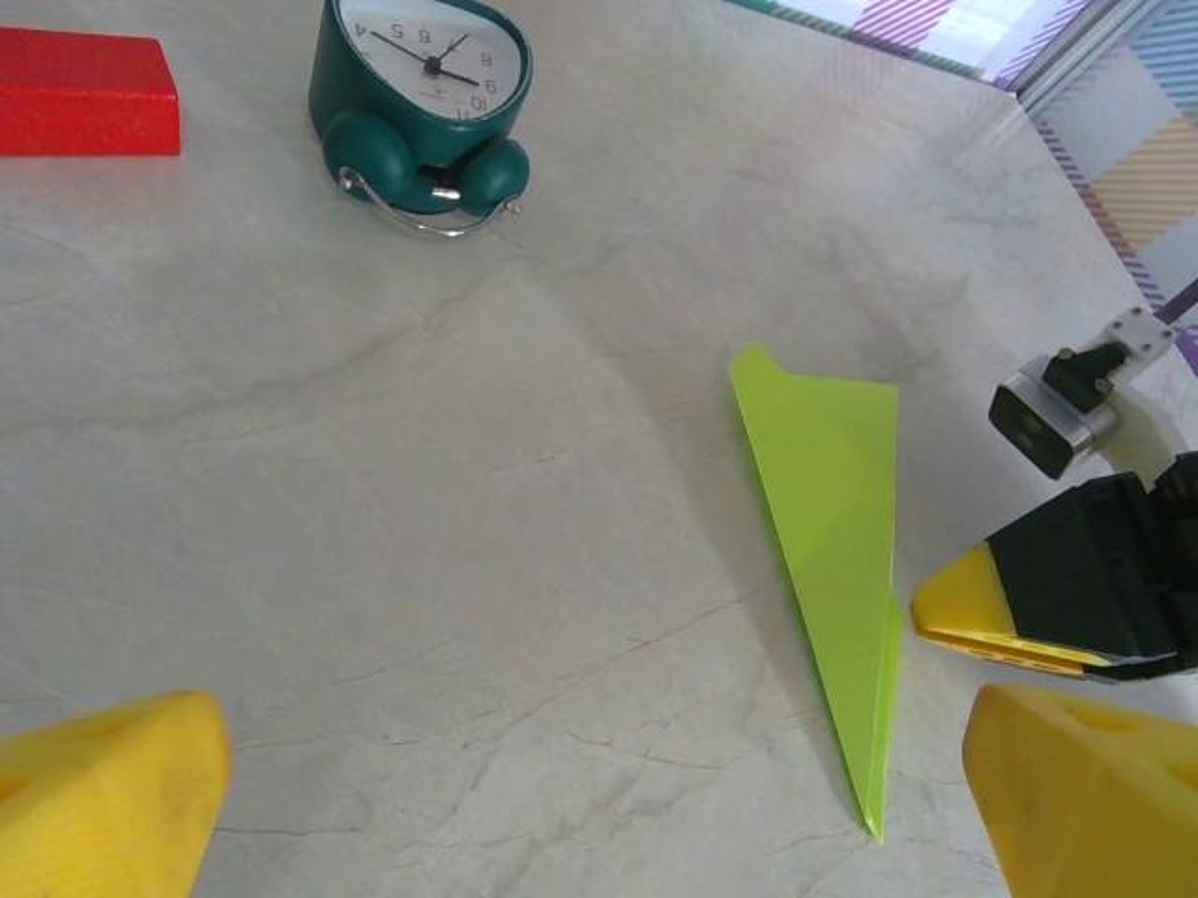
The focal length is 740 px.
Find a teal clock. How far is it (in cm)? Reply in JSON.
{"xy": [422, 83], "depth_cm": 28.9}
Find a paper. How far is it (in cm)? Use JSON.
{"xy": [820, 434], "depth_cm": 33.2}
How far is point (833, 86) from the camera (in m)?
0.557
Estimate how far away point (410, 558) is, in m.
0.251
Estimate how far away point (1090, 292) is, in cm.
58.2
